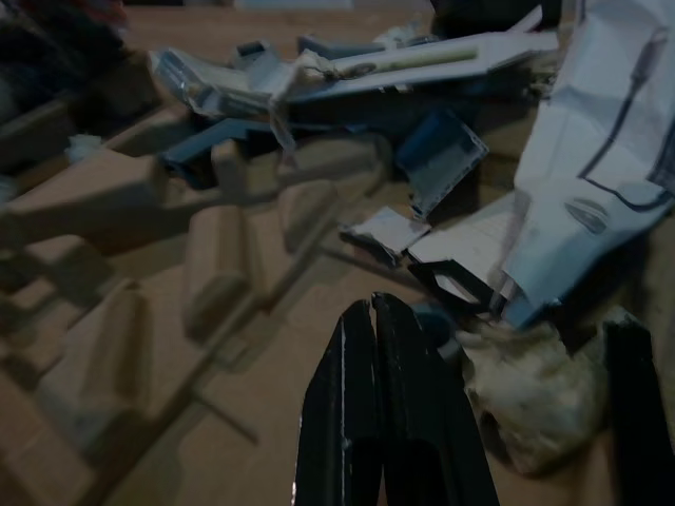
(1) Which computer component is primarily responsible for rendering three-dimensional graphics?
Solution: The graphics processing unit (GPU)
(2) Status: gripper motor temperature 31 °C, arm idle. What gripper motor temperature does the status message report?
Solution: 31 °C
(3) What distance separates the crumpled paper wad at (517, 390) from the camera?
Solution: 12.4 centimetres
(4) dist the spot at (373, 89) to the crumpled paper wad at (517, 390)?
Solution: 20.4 centimetres
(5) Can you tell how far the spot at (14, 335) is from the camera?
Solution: 22.1 centimetres
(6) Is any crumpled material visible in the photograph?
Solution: Yes, a crumpled, pale wad is visible at the lower right.
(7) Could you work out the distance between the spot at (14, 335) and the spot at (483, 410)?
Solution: 23.2 centimetres
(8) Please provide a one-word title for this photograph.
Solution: Clutter
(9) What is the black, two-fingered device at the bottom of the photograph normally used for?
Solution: It is normally used for grasping and holding objects.
